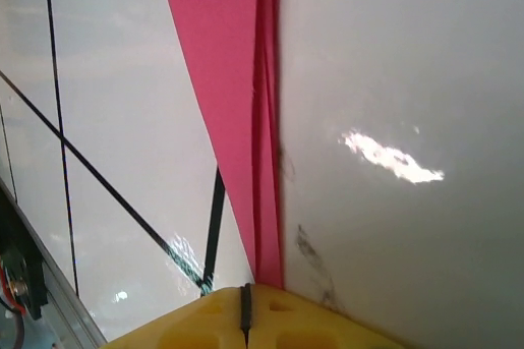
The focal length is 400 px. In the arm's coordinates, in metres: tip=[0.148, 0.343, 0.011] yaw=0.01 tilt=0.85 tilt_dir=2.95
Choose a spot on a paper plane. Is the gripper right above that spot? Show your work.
Paper plane: pixel (224, 66)
Where the gripper would land: (257, 304)
Error right in the image ≈ -0.004 m
Error up in the image ≈ 0.056 m
Image right, in the arm's axes = (cos(yaw), sin(yaw)) = (cos(0.01), sin(0.01)) = (1.000, 0.010)
Image up, in the arm's axes = (-sin(yaw), cos(yaw)) = (-0.010, 1.000)
Move = error right × image right + error up × image up = -0.004 × (1.000, 0.010) + 0.056 × (-0.010, 1.000) = (-0.005, 0.056) m
New position = tip + move = (0.148, 0.343) + (-0.005, 0.056) = (0.143, 0.399) m
Distance to move = √((-0.005)² + 0.056²) = 0.056 m
Lined up (within 0.02 m)? 0.056 ≥ 0.02, so no
